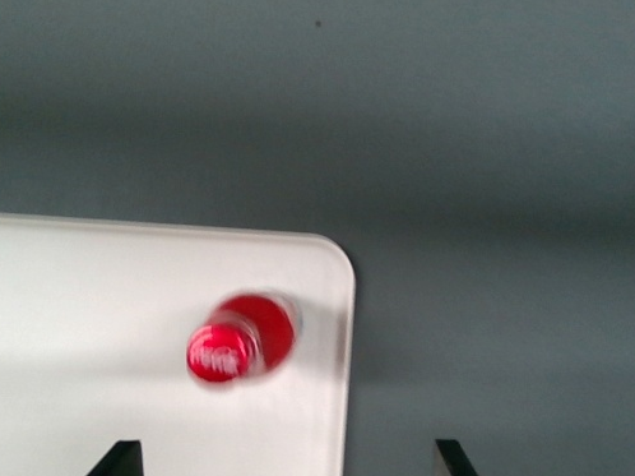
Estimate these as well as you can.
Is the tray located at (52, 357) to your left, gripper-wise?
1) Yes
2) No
1
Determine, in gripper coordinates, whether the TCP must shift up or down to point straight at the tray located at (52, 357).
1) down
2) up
1
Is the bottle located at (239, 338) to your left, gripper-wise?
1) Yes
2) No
1
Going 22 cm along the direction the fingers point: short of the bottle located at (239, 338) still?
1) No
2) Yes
1
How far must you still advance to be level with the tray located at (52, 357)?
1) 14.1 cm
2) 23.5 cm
2
